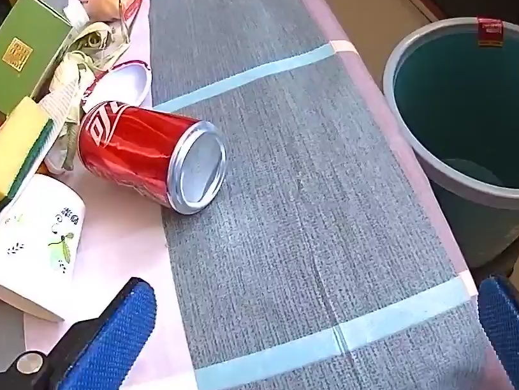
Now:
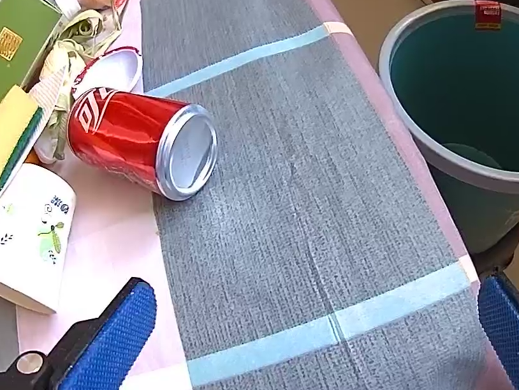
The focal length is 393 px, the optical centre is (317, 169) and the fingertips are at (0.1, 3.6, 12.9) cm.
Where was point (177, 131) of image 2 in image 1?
[188, 147]
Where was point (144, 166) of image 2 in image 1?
[154, 180]
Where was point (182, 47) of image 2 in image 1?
[190, 61]
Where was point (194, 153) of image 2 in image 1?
[203, 168]
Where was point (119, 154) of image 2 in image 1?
[129, 168]
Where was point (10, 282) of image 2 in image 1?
[19, 289]
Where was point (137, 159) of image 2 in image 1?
[148, 173]
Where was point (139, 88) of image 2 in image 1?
[148, 102]
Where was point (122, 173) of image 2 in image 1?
[132, 186]
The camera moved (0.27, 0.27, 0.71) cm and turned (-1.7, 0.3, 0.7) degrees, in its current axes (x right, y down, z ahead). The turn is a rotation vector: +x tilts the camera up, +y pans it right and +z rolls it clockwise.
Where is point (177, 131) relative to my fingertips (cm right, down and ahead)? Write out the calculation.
Same point in image 1: (188, 147)
Lens distortion: small
Without the rotation = (188, 147) rotated by (1.7, -0.3, -0.7) degrees = (185, 137)
Parallax in x = 185 - 177 = 8 px, too small to triangulate
Estimated depth ≈ 19.8 cm
Right of the camera ≈ -7.4 cm
Down from the camera ≈ -2.0 cm
Offset = (right, down, depth) - fingertips = (-7.4, -2.0, 19.8) - (0.1, 3.6, 12.9) = (-7.5, -5.6, 6.9) cm
If I closed now, would that point be between the fingertips? no
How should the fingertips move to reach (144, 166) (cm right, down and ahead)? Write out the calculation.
Same point in image 1: (154, 180)
Lens distortion: too large to triangulate
Estimated depth ≈ 20.0 cm
Right of the camera ≈ -9.5 cm
Down from the camera ≈ -0.1 cm
Offset = (right, down, depth) - fingertips = (-9.5, -0.1, 20.0) - (0.1, 3.6, 12.9) = (-9.6, -3.7, 7.1) cm
If I closed now, would that point be between the fingertips? no
